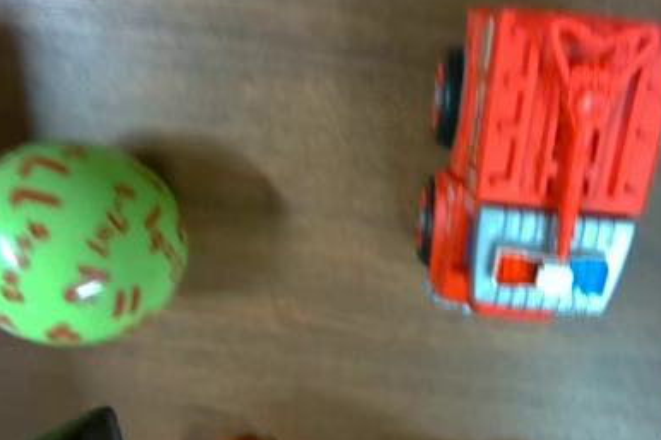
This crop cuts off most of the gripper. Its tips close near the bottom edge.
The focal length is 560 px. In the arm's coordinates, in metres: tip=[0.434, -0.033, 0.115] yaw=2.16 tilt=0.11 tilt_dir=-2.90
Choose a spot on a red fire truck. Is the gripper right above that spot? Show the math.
Red fire truck: pixel (553, 86)
Where the gripper would land: (391, 221)
Error right in the image ≈ 0.038 m
Error up in the image ≈ 0.054 m
Image right, in the arm's axes = (cos(yaw), sin(yaw)) = (cos(2.16), sin(2.16)) = (-0.556, 0.831)
Image up, in the arm's axes = (-sin(yaw), cos(yaw)) = (-0.831, -0.556)
Move = error right · image right + error up · image up = 0.038 · (-0.556, 0.831) + 0.054 · (-0.831, -0.556) = (-0.066, 0.002) m
Target = tip + move = (0.434, -0.033) + (-0.066, 0.002) = (0.368, -0.031) m
Distance to move = √((-0.066)² + 0.002²) = 0.066 m
Lined up (within 0.02 m)? 0.066 ≥ 0.02, so no
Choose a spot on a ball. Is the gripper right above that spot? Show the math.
Ball: pixel (67, 235)
Where the gripper would land: (391, 221)
Error right in the image ≈ -0.090 m
Error up in the image ≈ 0.015 m (as if seen from straight overhead; perspective puts the point's pixel below the landing spot)
Image right, in the arm's axes = (cos(yaw), sin(yaw)) = (cos(2.16), sin(2.16)) = (-0.556, 0.831)
Image up, in the arm's axes = (-sin(yaw), cos(yaw)) = (-0.831, -0.556)
Move = error right · image right + error up · image up = -0.090 · (-0.556, 0.831) + 0.015 · (-0.831, -0.556) = (0.038, -0.083) m
Target = tip + move = (0.434, -0.033) + (0.038, -0.083) = (0.472, -0.116) m
Distance to move = √(0.038² + (-0.083)²) = 0.091 m
Lined up (within 0.02 m)? 0.091 ≥ 0.02, so no
